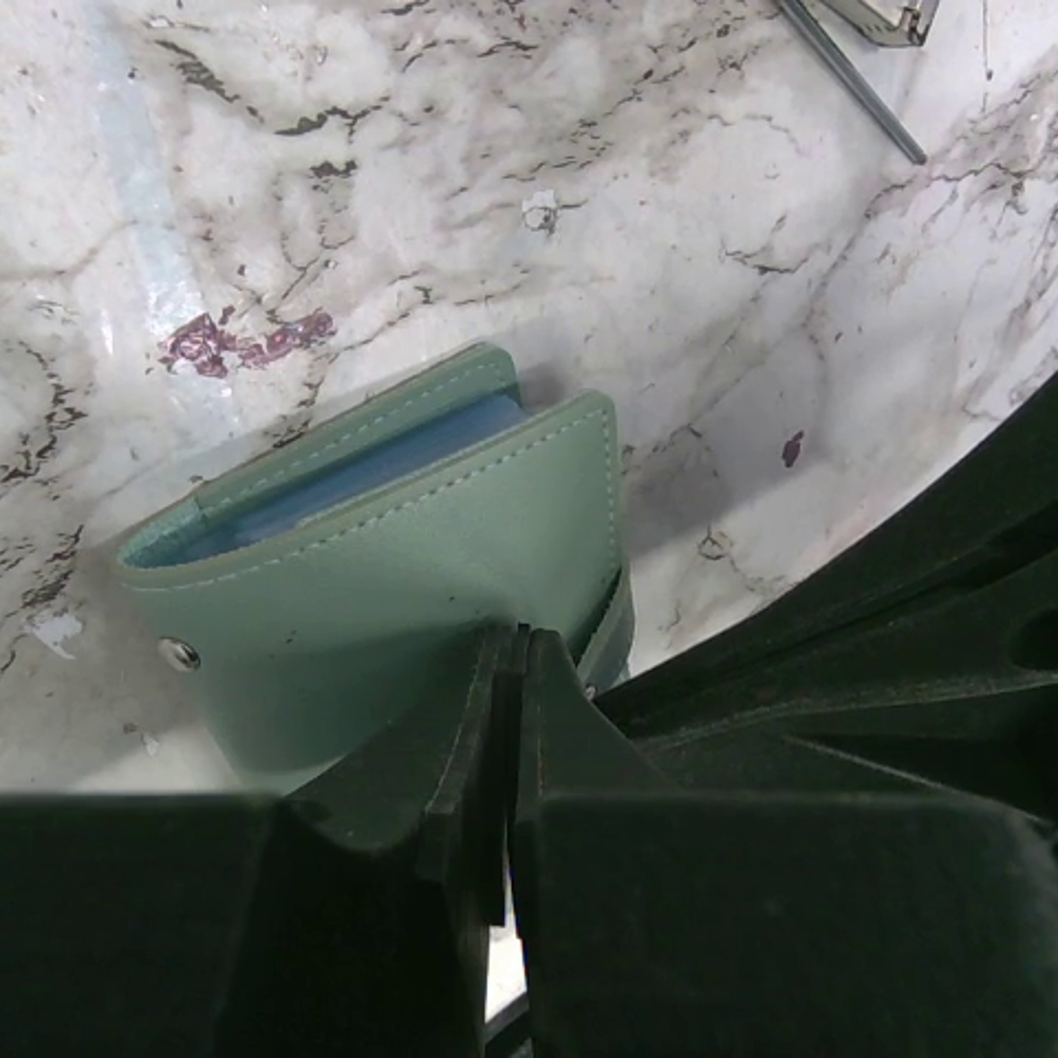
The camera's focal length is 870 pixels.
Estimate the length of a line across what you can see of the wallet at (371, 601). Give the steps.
True span ≈ 7.8 cm
Endpoints: (196, 693), (619, 474)
Apparent span = √((619 − 196)² + (693 − 474)²) = 476 px
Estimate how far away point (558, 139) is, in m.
0.144
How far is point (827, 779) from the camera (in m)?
0.153
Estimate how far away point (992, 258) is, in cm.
25.1
